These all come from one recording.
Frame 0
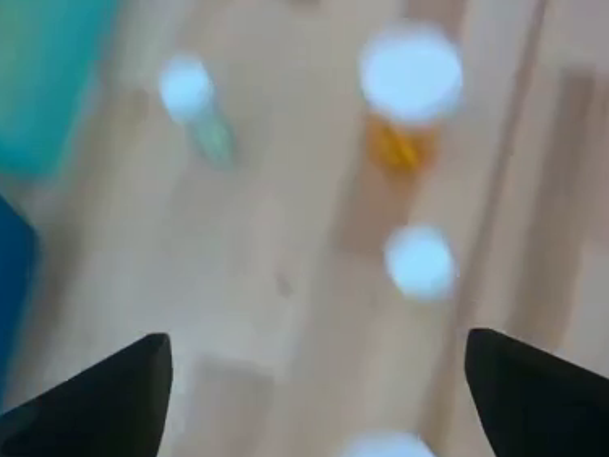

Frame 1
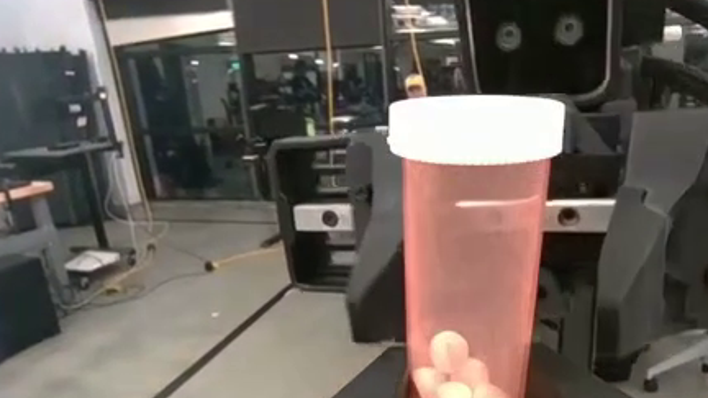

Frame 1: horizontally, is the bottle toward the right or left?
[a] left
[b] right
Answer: b
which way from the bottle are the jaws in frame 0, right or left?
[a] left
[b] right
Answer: b
